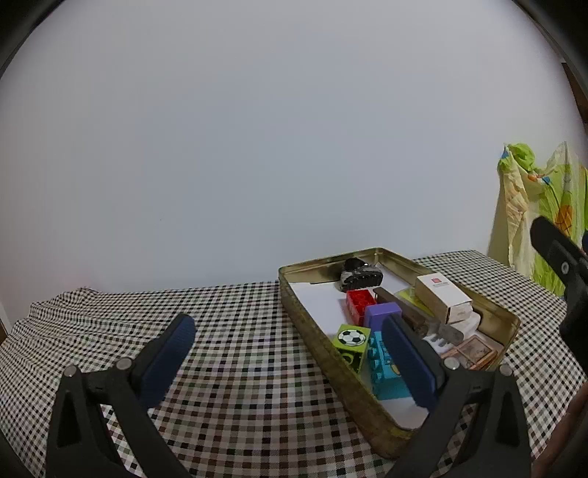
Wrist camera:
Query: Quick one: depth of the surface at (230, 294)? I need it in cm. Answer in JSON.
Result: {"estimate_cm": 38.7}
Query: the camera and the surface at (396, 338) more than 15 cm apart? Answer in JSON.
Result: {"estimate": false}
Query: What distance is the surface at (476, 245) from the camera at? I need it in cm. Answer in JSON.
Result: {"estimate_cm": 45.2}
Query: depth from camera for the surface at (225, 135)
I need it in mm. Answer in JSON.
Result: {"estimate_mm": 353}
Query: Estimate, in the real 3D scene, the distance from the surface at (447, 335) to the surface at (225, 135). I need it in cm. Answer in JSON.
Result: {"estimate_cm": 44.6}
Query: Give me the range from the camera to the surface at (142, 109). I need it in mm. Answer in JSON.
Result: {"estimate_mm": 316}
